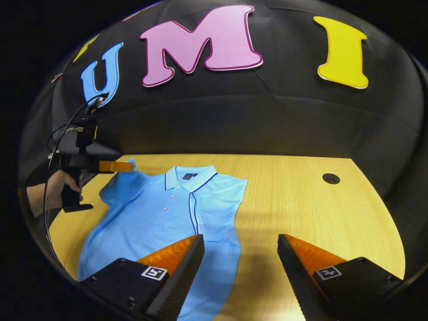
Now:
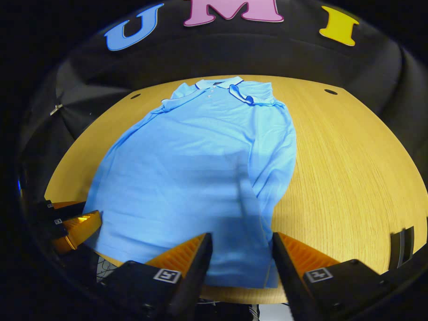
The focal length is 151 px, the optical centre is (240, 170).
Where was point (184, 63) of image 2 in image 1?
[160, 138]
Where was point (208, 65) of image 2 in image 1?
[185, 142]
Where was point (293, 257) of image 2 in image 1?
on the gripper
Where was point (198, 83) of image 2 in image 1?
[169, 172]
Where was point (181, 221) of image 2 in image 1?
out of view
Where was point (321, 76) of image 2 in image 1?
[322, 148]
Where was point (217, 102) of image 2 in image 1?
[168, 226]
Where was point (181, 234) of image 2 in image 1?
out of view
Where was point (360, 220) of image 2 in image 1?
out of view
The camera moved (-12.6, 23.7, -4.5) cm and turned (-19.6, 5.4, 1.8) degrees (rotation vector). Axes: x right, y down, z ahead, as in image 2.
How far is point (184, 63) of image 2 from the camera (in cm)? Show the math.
In image 1: (160, 138)
Lens distortion: too large to triangulate
Estimated depth ≈ 47.4 cm
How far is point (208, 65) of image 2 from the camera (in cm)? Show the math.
In image 1: (185, 142)
Lens distortion: too large to triangulate
Estimated depth ≈ 50.0 cm
